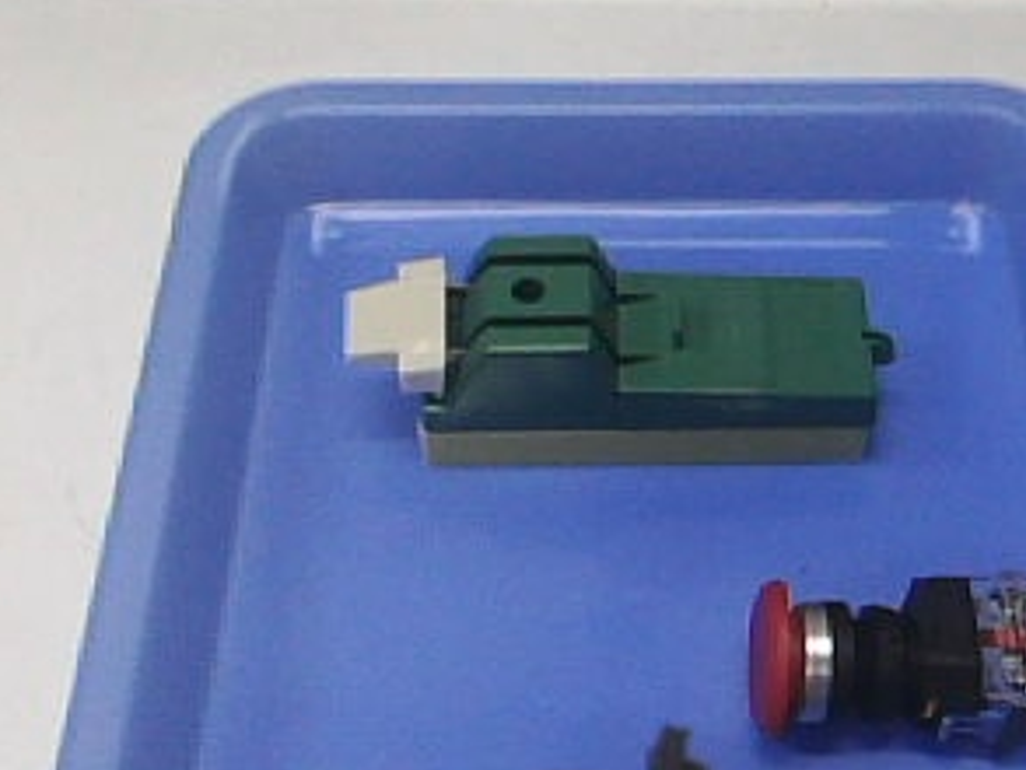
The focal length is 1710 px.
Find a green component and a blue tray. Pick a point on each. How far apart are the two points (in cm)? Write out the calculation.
Green component: pixel (586, 362), depth ~ 42.6 cm
Blue tray: pixel (344, 642), depth ~ 42.7 cm
Gap across the image ~ 9.2 cm
Depth gap = 42.7 - 42.6 = 0.1 cm
Distance = sqrt(gap across the image**2 + depth gap**2) = sqrt(9.2**2 + 0.1**2) = 9.2 cm
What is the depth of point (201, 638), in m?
0.419
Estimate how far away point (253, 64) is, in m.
0.553
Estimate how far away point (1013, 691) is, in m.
0.387
